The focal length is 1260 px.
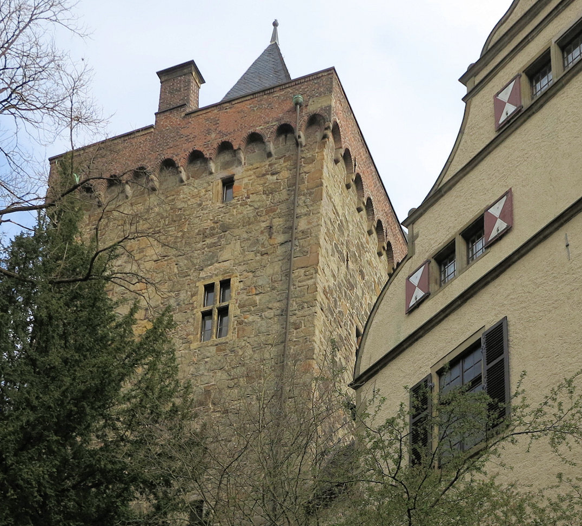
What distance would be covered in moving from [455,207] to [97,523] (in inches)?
195

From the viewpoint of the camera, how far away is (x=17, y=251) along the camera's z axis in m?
14.7

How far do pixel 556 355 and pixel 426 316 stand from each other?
267 cm

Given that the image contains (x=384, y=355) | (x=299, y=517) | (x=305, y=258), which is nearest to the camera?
(x=299, y=517)

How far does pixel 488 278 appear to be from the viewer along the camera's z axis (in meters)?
11.8

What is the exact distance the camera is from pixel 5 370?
13.1 meters

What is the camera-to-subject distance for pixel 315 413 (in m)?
16.3

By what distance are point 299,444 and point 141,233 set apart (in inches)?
121

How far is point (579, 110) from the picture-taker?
472 inches

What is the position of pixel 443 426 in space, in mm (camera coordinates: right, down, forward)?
(1109, 1193, 9074)

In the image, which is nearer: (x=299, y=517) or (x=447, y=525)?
(x=447, y=525)

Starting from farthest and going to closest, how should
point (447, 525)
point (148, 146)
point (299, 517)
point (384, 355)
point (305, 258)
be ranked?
point (148, 146) → point (305, 258) → point (384, 355) → point (299, 517) → point (447, 525)

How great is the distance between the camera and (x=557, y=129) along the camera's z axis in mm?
12187

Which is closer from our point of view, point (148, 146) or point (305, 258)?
point (305, 258)

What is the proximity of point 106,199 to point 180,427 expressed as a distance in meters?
14.2

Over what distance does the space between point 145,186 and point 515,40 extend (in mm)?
14840

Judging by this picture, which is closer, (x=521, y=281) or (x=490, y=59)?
(x=521, y=281)

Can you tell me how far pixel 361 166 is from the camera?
27706 mm

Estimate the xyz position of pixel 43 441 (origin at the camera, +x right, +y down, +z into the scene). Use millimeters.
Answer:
(-2451, 1775, 12591)

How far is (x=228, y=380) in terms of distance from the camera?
22.8m

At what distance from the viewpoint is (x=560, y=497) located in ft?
26.1

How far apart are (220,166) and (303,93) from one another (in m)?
2.34

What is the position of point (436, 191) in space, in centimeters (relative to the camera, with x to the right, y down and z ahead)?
(160, -78, 1391)
